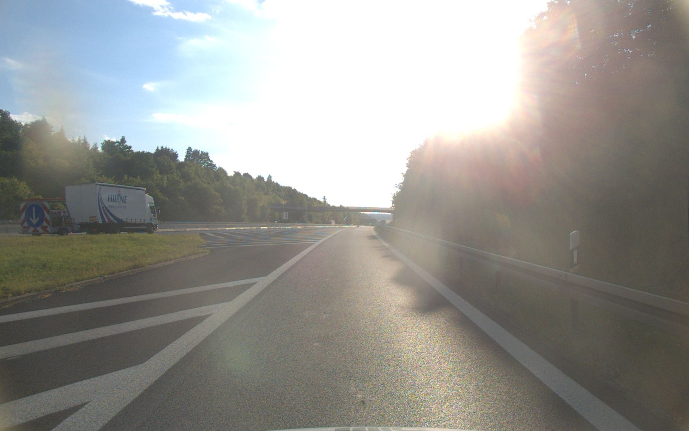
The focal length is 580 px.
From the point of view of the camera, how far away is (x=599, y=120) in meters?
16.3

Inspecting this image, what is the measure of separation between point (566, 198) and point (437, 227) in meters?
19.4

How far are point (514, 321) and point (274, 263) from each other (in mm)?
10996

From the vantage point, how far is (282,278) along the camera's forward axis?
1384 cm

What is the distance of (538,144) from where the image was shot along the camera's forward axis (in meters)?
22.7

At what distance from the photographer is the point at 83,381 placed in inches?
204

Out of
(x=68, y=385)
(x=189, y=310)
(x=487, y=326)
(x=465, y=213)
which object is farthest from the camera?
(x=465, y=213)

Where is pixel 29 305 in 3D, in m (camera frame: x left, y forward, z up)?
(5.24, 9.48, -1.45)

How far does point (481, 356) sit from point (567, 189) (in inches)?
609

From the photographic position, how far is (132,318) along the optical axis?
329 inches

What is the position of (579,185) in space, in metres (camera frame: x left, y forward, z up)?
(-8.24, 20.81, 0.90)

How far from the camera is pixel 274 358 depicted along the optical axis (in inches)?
243

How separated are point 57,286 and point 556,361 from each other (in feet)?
30.1

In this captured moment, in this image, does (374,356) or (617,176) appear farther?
(617,176)

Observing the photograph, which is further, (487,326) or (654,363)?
(487,326)

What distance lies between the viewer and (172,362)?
5.87m

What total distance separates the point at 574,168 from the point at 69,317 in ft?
59.4

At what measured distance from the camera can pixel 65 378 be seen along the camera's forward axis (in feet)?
17.1

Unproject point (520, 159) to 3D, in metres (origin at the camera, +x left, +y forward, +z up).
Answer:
(-6.88, 23.44, 2.02)

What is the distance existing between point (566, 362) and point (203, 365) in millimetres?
3843

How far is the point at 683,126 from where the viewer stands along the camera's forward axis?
1259cm

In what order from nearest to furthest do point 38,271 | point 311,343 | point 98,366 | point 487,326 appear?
point 98,366, point 311,343, point 487,326, point 38,271
